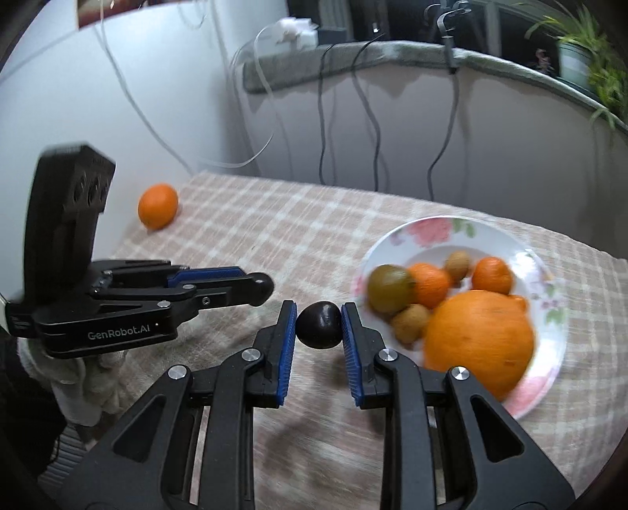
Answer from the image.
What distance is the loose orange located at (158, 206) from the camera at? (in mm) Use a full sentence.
From where the picture was taken, the loose orange located at (158, 206) is about 299 mm away.
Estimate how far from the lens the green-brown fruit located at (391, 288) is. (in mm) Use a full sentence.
The distance between the lens and the green-brown fruit located at (391, 288) is 141 mm.
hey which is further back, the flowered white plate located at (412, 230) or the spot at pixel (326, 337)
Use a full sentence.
Between the flowered white plate located at (412, 230) and the spot at pixel (326, 337), the object deeper in the scene is the flowered white plate located at (412, 230).
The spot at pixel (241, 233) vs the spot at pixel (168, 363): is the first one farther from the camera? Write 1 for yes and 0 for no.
1
